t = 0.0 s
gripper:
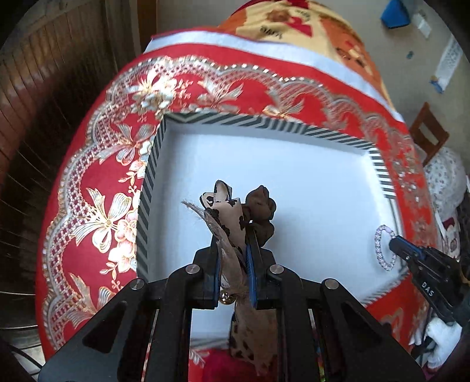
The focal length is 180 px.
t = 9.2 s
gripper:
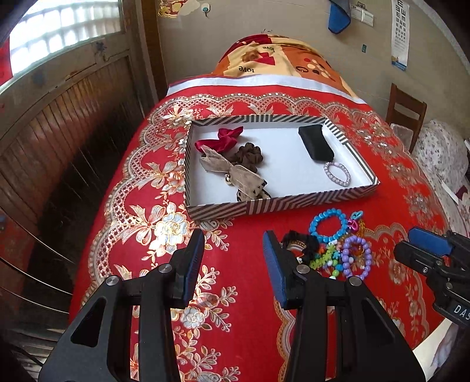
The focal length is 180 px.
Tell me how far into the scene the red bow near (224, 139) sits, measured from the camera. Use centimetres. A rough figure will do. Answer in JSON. {"value_cm": 33}
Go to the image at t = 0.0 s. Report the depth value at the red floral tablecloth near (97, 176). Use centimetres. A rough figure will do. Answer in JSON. {"value_cm": 18}
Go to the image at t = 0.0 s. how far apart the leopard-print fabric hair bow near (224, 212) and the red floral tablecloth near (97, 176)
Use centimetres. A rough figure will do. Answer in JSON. {"value_cm": 17}
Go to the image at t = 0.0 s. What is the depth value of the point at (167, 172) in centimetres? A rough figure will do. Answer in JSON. {"value_cm": 19}
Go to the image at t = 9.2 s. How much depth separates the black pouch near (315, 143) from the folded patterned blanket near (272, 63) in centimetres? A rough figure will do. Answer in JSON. {"value_cm": 18}
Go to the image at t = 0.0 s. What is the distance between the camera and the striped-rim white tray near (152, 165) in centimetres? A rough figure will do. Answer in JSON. {"value_cm": 16}
